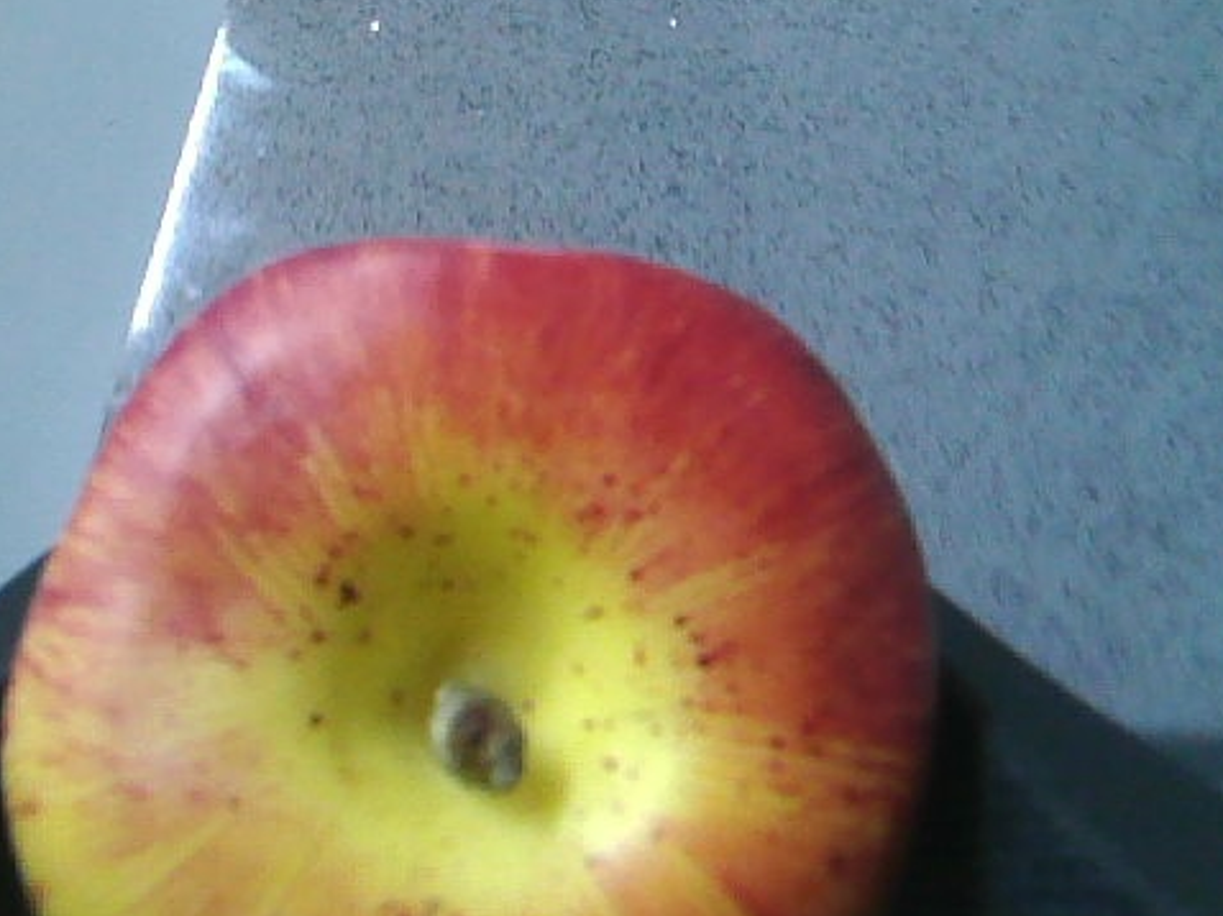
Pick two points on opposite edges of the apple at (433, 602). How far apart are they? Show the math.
Physical span ≈ 6.0 cm
Opposite edges: (34, 602), (927, 602)
Apparent span = 927 - 34 = 893 px
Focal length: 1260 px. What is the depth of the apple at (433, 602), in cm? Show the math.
Depth = focal length * physical span / apparent span = 1260 * 6.0 / 893 = 8.5 cm
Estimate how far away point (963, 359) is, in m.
0.460
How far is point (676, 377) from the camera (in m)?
0.087
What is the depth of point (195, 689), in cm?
7.9
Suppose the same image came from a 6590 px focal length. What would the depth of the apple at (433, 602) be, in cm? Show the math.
Depth = focal length * physical span / apparent span = 6590 * 6.0 / 893 = 44.3 cm
